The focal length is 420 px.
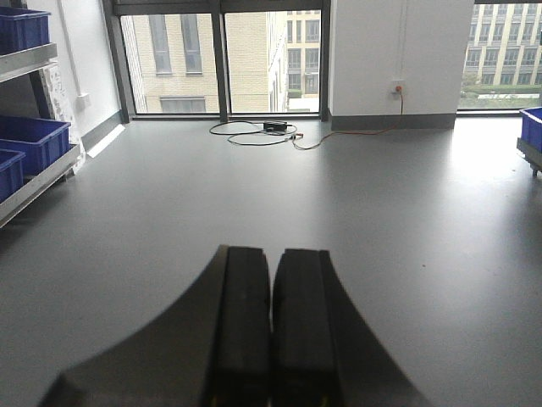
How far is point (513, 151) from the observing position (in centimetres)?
267.5

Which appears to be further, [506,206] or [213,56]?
[213,56]

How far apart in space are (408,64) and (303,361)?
3222mm

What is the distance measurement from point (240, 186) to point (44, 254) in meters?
1.013

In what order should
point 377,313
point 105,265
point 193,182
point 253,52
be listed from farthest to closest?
1. point 253,52
2. point 193,182
3. point 105,265
4. point 377,313

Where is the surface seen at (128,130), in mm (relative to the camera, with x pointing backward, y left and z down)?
(-3396, 1081, -448)

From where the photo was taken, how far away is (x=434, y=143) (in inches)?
111.98

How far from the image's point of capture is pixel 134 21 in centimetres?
348.8

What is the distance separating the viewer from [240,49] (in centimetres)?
343.6

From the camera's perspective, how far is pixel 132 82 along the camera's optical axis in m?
3.672

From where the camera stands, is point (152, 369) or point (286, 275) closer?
point (152, 369)

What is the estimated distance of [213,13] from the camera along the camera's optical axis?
3316 millimetres

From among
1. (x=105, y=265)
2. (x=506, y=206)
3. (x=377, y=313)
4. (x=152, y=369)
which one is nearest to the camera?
(x=152, y=369)

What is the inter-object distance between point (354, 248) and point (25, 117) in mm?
1807

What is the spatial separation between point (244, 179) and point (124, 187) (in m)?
0.679

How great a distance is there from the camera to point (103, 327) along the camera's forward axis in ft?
4.556

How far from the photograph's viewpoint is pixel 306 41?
332.9 centimetres

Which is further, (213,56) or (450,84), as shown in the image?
(213,56)

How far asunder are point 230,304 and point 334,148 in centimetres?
278.3

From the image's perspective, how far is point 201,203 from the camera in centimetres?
217.2

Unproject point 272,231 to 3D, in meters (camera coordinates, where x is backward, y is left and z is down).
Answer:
(-1.902, -0.047, 0.207)

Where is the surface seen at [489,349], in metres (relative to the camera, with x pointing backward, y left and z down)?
(-1.243, -0.668, 0.483)

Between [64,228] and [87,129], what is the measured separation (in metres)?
1.251
